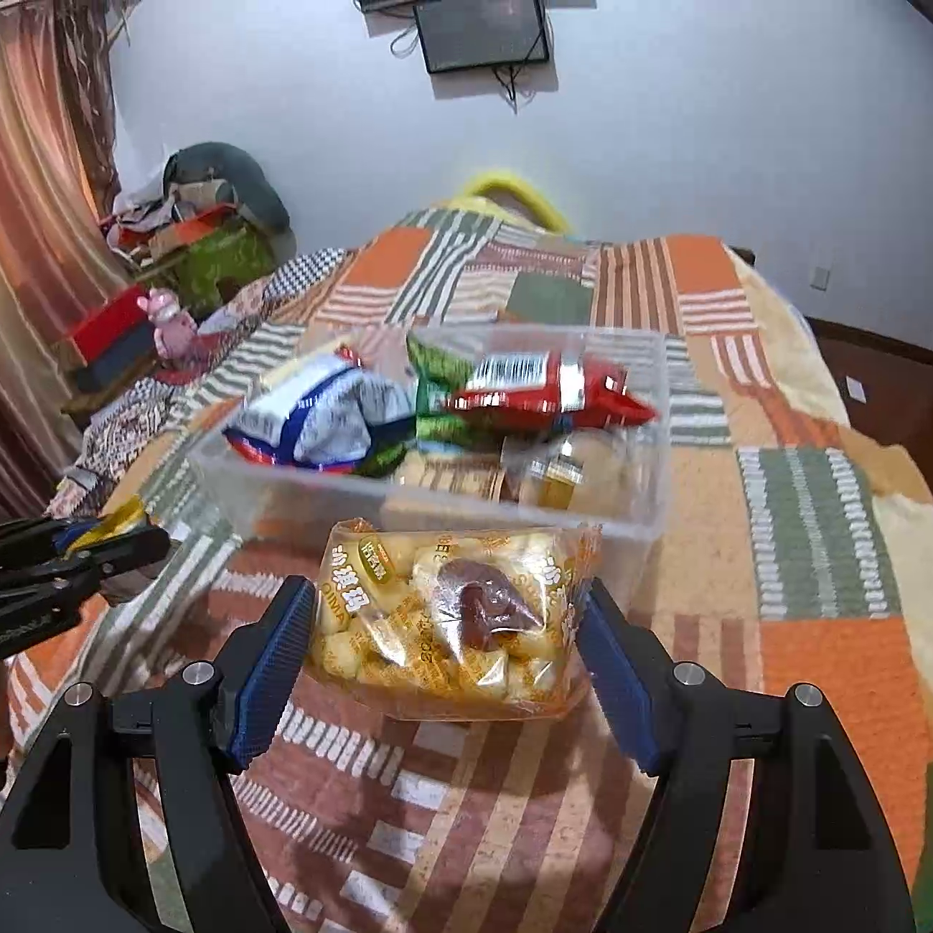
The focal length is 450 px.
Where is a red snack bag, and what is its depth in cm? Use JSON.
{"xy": [522, 390], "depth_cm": 18.2}
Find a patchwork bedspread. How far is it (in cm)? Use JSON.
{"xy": [802, 558], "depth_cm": 17.4}
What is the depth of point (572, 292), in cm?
54.8
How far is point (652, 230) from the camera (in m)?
1.254
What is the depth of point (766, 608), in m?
0.165
